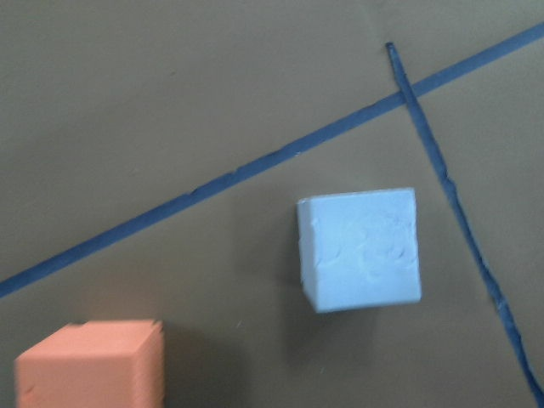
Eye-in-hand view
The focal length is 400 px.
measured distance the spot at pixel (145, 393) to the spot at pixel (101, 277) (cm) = 8.4
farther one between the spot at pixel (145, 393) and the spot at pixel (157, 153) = spot at pixel (157, 153)
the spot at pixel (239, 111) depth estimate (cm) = 27.2
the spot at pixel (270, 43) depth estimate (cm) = 27.3
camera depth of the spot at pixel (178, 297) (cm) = 27.0
